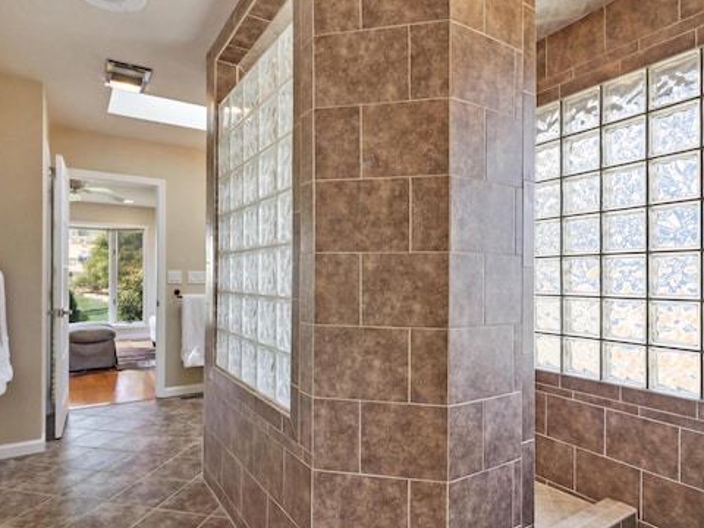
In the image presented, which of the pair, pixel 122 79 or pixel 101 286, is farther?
pixel 101 286

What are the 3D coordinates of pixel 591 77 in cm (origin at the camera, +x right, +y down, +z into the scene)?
(122, -95, 227)

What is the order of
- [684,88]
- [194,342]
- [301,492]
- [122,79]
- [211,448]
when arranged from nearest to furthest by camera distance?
[301,492]
[684,88]
[211,448]
[122,79]
[194,342]

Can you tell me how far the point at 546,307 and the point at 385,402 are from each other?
157 cm

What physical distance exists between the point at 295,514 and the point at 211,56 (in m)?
2.30

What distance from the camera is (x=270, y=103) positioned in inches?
72.4

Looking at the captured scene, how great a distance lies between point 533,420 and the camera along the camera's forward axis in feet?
4.62

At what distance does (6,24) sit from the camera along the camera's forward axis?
233 cm

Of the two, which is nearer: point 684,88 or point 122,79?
point 684,88

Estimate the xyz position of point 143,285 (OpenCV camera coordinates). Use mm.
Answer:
(-3937, 413, 8374)

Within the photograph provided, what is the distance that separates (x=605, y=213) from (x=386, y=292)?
1541 mm

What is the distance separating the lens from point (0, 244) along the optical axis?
282cm

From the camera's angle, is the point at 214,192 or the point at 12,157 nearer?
the point at 214,192

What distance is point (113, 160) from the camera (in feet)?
13.3

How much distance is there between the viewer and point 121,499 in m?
2.25

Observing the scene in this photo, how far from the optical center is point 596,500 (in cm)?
213

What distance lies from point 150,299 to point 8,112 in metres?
5.94

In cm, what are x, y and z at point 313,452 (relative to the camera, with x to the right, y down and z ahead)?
(-12, 57, 132)

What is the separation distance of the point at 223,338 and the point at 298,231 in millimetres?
1074

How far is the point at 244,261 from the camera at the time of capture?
2.06m

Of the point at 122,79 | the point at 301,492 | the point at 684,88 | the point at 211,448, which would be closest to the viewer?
the point at 301,492

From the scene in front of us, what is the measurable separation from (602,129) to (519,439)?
1674 millimetres

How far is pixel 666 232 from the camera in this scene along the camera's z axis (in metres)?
1.97
